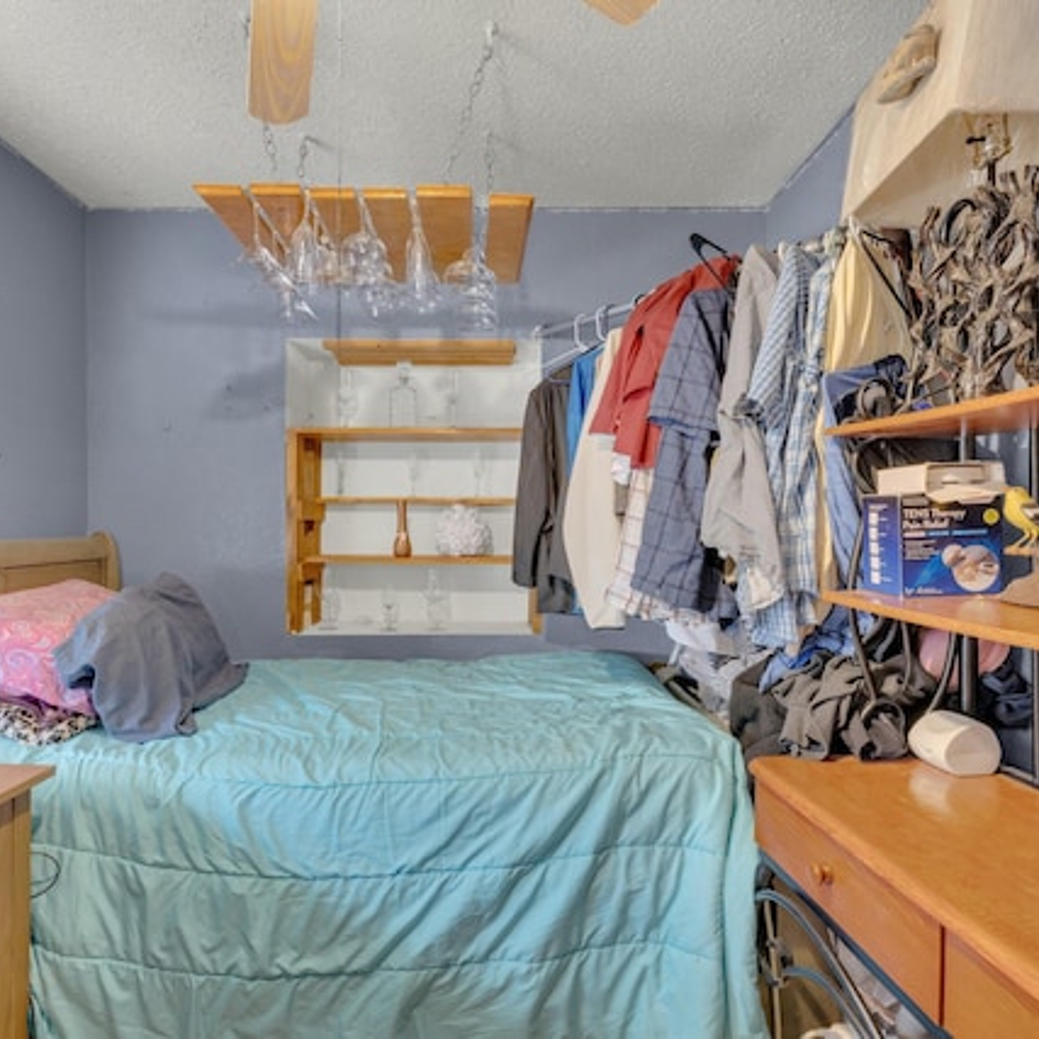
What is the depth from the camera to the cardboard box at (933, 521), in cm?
123.5
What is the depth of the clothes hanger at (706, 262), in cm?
177.0
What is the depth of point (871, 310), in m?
1.389
